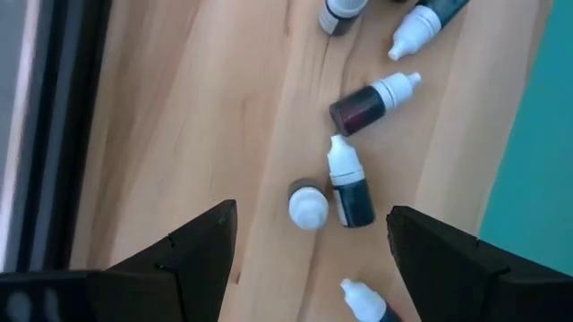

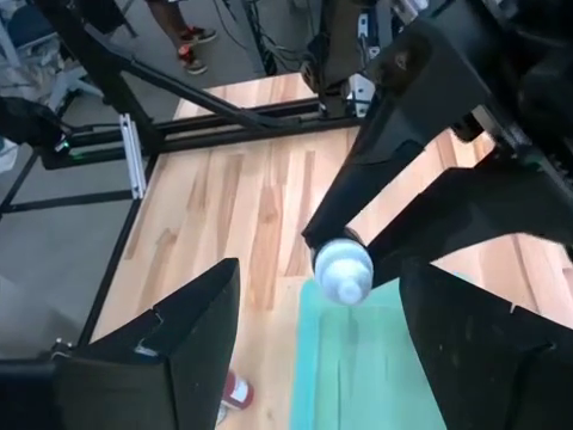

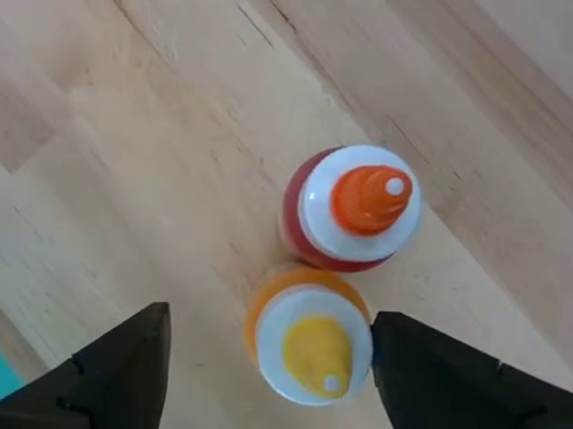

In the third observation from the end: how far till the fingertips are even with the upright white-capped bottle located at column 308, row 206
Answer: ~22 mm
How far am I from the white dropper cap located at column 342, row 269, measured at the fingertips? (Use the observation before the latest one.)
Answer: ~5 mm
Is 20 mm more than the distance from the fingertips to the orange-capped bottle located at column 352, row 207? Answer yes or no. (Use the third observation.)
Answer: No
